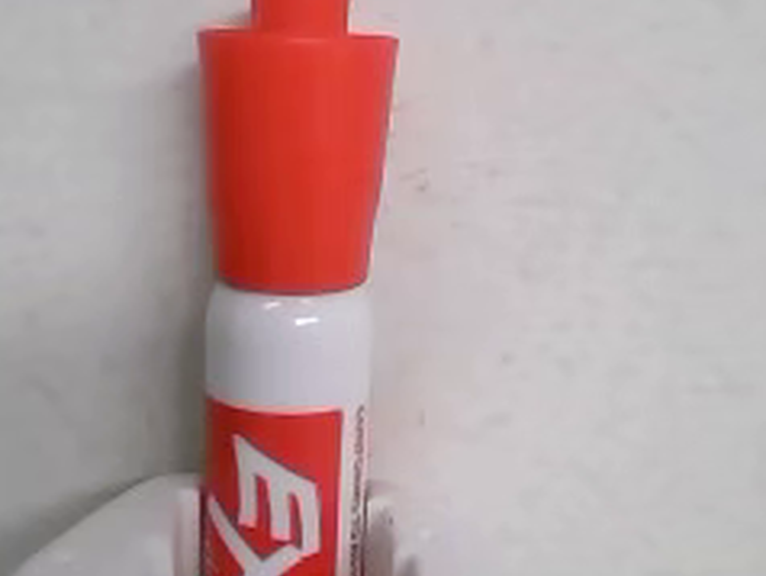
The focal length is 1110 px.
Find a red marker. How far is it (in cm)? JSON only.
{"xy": [291, 88], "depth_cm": 11.8}
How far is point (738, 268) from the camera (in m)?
0.14
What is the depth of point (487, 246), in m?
0.14
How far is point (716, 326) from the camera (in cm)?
14.7
